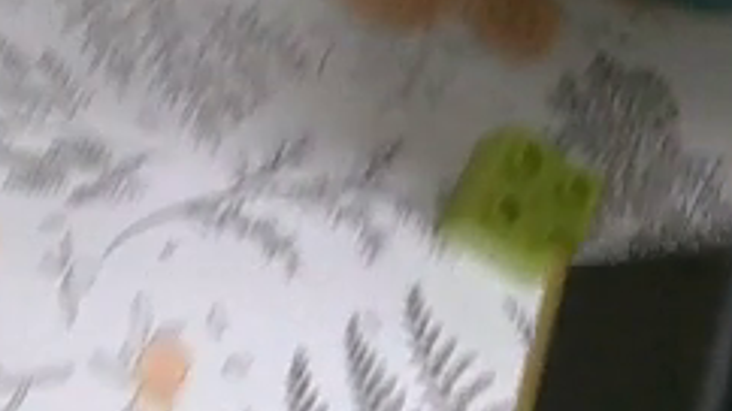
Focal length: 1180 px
Give me the width of the small green brick @ (524, 203), please. -> 3.6 cm
